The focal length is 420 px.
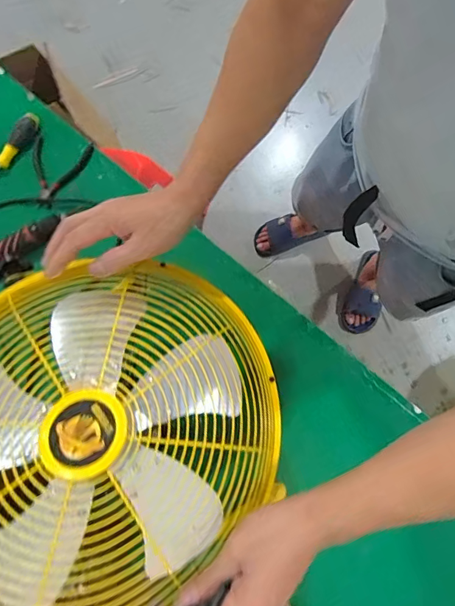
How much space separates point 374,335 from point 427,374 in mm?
207

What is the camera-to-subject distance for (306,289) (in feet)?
4.675

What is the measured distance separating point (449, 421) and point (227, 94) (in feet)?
1.246

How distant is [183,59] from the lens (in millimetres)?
1601

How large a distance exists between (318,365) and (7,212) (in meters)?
0.642

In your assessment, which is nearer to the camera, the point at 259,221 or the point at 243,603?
the point at 243,603

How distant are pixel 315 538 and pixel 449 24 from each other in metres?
0.411

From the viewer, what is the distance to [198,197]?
0.454m

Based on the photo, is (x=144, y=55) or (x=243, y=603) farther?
(x=144, y=55)

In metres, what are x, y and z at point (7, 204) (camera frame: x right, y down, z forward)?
(-0.405, -0.196, 0.853)

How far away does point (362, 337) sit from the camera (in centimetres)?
136.4

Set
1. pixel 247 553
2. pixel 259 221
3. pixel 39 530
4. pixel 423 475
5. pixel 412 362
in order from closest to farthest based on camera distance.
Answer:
1. pixel 423 475
2. pixel 247 553
3. pixel 39 530
4. pixel 412 362
5. pixel 259 221

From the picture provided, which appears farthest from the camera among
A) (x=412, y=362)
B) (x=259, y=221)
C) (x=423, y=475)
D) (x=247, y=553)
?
(x=259, y=221)

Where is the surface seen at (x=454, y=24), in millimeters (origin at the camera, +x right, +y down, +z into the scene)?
(135, -166, 208)

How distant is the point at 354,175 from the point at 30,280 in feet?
1.525

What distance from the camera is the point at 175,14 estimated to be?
1.577 meters

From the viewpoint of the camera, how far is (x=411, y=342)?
1.339 meters

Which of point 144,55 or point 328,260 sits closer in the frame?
point 328,260

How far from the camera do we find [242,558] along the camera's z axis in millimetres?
396

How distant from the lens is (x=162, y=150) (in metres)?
1.588

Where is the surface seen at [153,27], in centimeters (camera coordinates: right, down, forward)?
(-28.3, -108.4, 155.7)

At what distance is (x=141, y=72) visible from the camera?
5.308 feet

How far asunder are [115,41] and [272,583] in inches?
75.37
